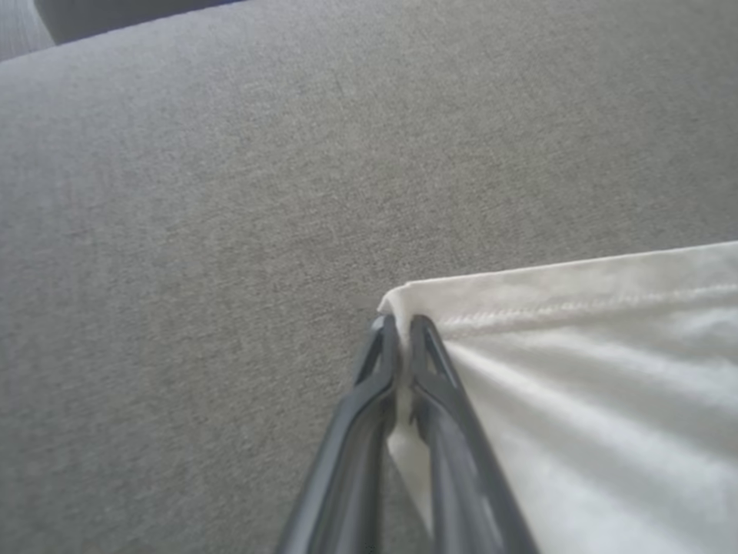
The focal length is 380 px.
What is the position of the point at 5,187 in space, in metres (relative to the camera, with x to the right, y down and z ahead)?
(-0.126, -0.031, 0.133)

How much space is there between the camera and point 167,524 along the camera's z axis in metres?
0.102

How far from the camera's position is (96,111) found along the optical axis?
145 mm

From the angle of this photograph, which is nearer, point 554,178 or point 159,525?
point 159,525

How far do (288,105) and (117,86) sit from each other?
0.224 ft

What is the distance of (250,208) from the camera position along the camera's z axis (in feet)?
0.428

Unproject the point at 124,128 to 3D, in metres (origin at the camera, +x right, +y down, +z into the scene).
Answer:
(-0.090, -0.055, 0.141)

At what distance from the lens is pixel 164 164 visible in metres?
0.136

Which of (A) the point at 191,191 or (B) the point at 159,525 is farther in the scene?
(A) the point at 191,191

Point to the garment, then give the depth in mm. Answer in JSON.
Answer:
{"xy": [602, 345], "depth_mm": 119}

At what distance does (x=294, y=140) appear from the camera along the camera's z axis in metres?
0.141

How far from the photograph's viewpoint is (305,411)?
109 millimetres

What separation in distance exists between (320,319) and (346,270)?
0.018 m

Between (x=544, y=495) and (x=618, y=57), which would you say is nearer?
(x=544, y=495)

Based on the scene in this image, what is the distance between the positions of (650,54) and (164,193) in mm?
210

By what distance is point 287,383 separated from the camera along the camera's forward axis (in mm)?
112

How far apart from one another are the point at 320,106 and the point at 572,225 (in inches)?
4.13

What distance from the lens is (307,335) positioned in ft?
0.383
